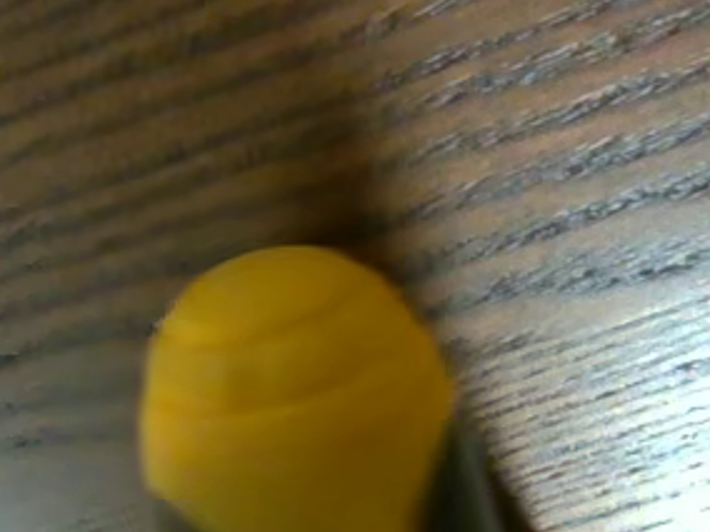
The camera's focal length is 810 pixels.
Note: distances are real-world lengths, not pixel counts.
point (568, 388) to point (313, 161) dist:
36mm
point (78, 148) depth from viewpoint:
80mm
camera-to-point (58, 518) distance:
93mm
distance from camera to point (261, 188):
81mm
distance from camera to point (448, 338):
84mm
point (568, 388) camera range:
86mm
